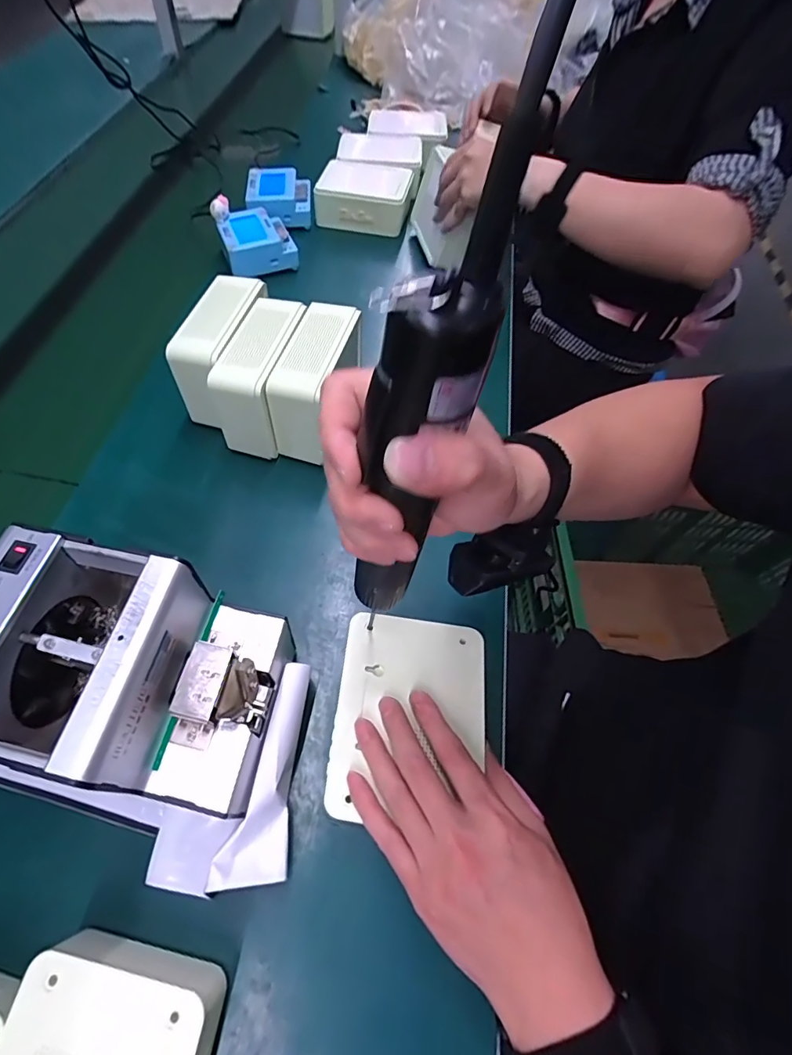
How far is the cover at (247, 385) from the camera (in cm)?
50.4
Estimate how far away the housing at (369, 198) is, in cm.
75.8
